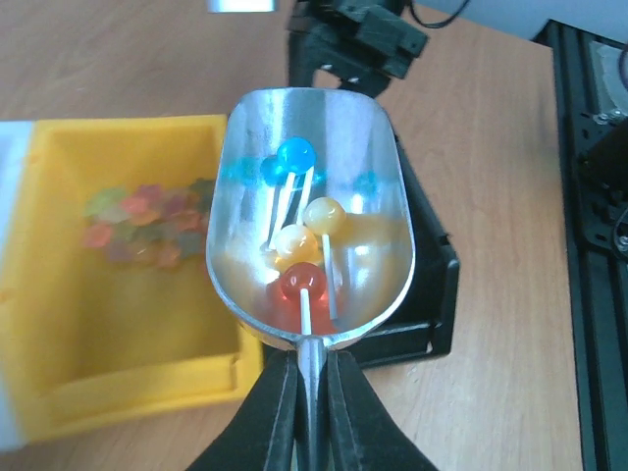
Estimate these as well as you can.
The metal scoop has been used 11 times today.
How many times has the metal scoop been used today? The metal scoop has been used 11 times today.
How far apart, point to point, are the yellow bin near (58, 334) and the candies near (304, 284)? Reply in plain English. The estimated distance from the candies near (304, 284) to the yellow bin near (58, 334) is 18.3 cm.
Estimate depth: pixel (232, 217). Reply in plain English. The depth at pixel (232, 217) is 11.7 cm.
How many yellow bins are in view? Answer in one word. One
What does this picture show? A shiny metal scoop holds several colorful lollipop-like pieces above a wooden surface, with a yellow bin and a black bin below.
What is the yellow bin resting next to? The yellow bin is next to a black bin.
